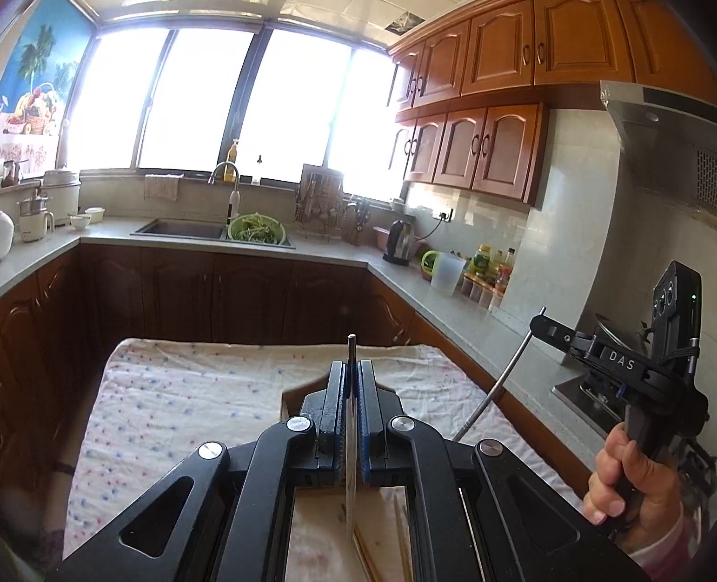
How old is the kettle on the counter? The photo can't tell us that.
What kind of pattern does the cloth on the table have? Small scattered coloured spots
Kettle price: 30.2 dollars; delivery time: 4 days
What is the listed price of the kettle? The kettle's listed price is 30.2 dollars.
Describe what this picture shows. A kitchen with wooden cabinets, bright windows and a cloth-covered table, seen from behind a black gripper, with a hand holding another black device on the right.
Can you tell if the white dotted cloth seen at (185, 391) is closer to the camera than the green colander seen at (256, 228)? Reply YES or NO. YES
